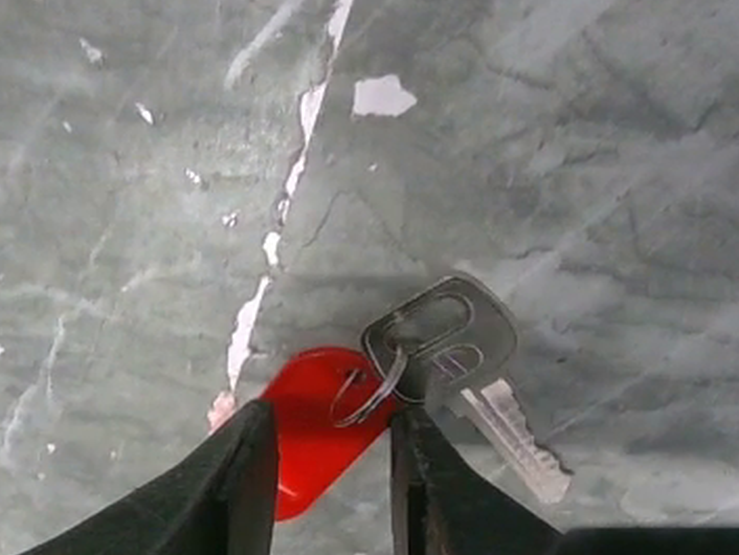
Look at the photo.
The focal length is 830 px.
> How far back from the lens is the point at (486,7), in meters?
0.112 m
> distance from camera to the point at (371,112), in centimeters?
12.2 cm
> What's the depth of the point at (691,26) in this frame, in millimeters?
110 mm
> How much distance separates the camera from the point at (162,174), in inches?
5.2 in
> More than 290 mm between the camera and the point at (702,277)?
nope
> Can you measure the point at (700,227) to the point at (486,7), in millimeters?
46 mm
